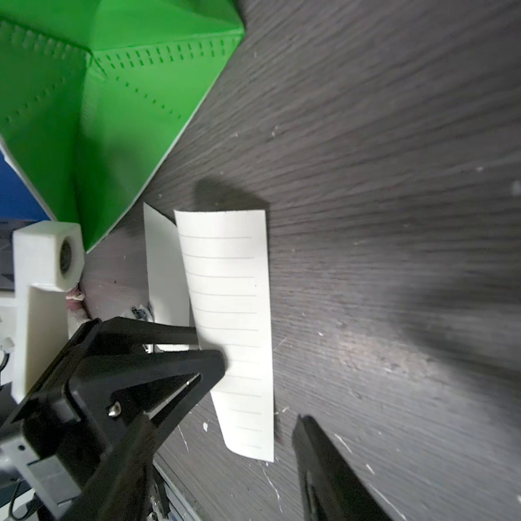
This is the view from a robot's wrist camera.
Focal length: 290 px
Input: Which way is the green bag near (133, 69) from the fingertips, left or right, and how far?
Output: 0.052 m left
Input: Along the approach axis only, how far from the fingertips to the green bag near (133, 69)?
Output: about 0.112 m
